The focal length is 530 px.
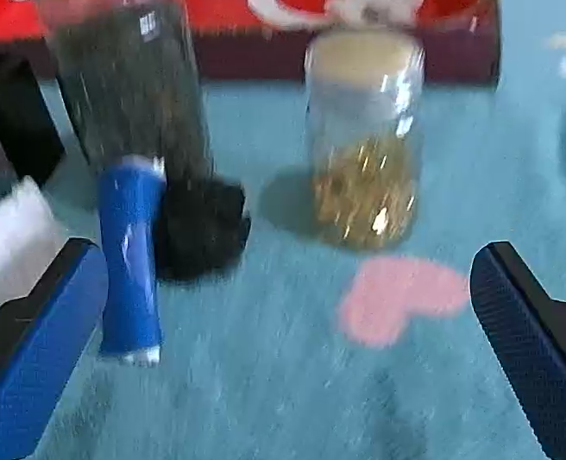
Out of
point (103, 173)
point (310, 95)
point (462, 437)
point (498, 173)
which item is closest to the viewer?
point (462, 437)

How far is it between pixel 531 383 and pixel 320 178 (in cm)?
12.5

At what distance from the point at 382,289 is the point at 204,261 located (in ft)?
0.22

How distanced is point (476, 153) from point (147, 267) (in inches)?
6.23

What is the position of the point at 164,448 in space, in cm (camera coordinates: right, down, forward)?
(-3.8, 7.4, 16.4)

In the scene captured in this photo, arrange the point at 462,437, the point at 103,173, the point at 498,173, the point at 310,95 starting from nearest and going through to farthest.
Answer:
the point at 462,437, the point at 310,95, the point at 103,173, the point at 498,173

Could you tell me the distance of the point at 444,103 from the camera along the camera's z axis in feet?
0.89

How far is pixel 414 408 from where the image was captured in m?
0.17

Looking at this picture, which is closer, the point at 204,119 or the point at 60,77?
the point at 60,77

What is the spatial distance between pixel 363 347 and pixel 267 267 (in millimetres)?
52

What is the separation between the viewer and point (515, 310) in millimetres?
94

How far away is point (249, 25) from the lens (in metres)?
0.34

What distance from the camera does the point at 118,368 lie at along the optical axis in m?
0.19

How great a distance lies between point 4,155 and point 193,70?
105mm

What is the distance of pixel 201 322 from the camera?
198 mm

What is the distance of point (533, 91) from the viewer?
0.27m

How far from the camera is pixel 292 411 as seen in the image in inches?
6.68

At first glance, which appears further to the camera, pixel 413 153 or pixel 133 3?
pixel 413 153

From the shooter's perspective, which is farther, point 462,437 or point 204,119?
point 204,119

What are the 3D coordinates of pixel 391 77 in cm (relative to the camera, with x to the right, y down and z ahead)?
(3.4, -4.7, 15.9)

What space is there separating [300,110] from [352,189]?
0.10m

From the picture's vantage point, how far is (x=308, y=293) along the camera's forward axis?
0.663ft

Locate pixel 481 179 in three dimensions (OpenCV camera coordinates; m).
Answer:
(0.090, -0.020, 0.230)
